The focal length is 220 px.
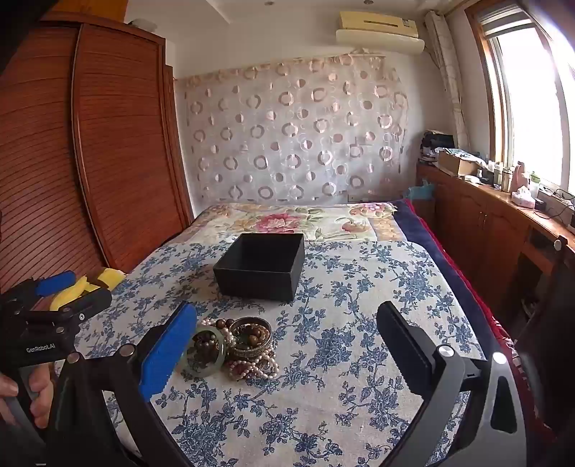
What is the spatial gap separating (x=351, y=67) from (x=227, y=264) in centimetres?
220.6

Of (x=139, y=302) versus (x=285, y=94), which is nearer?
(x=139, y=302)

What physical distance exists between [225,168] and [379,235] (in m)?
1.756

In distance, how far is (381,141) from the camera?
1.855 metres

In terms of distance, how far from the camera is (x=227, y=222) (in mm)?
1409

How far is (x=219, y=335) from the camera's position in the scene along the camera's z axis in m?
0.249

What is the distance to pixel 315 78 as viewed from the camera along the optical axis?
1.672m

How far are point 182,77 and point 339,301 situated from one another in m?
2.677

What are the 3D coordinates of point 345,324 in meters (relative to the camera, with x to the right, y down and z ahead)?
(0.083, 0.113, 0.285)

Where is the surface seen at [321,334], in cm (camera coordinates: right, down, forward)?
(4.7, 12.2, 27.6)

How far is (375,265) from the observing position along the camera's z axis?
399 millimetres

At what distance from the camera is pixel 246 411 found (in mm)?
183

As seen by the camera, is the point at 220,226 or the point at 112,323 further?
the point at 220,226

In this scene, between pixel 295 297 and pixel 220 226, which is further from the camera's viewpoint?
pixel 220 226

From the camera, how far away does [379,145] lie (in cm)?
188.0

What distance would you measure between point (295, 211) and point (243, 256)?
42.06 inches

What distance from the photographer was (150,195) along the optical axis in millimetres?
1110
